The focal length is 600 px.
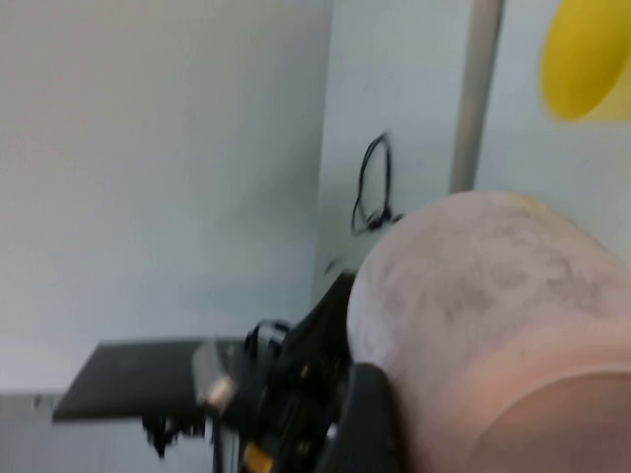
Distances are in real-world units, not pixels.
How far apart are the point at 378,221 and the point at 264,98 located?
0.607 metres

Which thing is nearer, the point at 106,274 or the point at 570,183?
the point at 570,183

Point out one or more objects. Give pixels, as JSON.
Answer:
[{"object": "pink cup", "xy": [493, 295]}]

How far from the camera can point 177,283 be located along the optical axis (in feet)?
4.418

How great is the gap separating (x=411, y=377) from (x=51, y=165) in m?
1.255

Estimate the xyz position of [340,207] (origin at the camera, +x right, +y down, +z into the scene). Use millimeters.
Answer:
(46, -72, 1017)

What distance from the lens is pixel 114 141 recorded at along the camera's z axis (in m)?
1.253

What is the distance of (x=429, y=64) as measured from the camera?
714 mm

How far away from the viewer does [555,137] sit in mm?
479

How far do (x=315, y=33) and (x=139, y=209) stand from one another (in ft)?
1.783

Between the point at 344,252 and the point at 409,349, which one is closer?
the point at 409,349

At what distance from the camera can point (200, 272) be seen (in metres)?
1.360

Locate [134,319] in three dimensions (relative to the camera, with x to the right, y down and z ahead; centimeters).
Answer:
(-39.6, 15.6, 132.9)

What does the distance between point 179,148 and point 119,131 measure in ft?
0.414

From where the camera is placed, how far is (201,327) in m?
1.381

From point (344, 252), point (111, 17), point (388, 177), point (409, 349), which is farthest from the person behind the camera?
point (111, 17)

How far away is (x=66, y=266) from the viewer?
4.135ft

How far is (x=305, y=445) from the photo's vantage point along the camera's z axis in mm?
434
